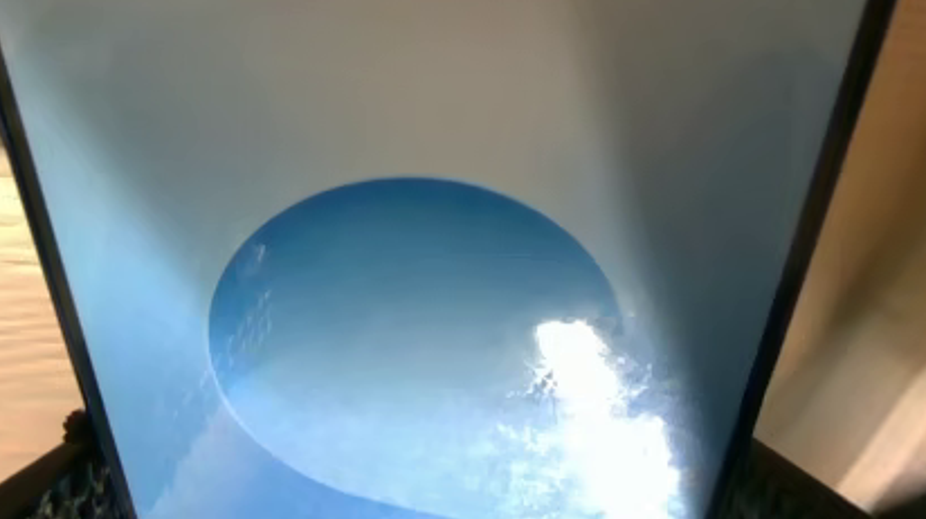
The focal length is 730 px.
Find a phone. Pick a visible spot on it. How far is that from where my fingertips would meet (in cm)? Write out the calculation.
Where the fingertips would meet: pixel (413, 477), depth ≈ 9.5 cm
Phone: pixel (428, 86), depth ≈ 5.8 cm
Ahead = object depth − fingertip depth = 5.8 − 9.5 = -3.7 cm
Right of the fingertips ≈ 0.2 cm
Down from the fingertips ≈ -4.4 cm
Total distance = √(ahead² + right² + down²) = √((-3.7)² + 0.2² + (-4.4)²) = 5.8 cm
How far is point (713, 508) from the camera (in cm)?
9.0
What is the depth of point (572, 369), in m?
0.072
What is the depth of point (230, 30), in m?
0.057
